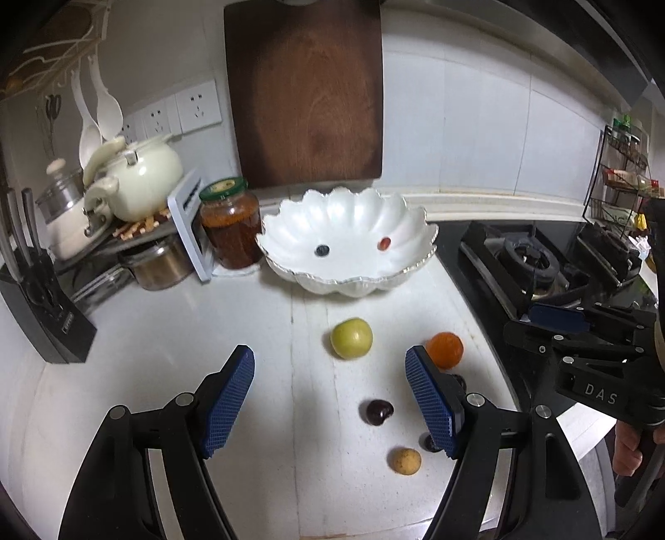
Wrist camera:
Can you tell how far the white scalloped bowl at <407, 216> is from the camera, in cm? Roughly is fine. 44 cm
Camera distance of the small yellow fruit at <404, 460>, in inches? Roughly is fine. 7 in
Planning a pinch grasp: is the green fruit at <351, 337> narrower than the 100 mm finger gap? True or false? True
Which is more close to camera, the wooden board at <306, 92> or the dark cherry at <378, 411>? The dark cherry
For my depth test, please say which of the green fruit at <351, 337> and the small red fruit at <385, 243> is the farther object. The small red fruit
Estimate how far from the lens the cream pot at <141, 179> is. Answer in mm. 295 mm
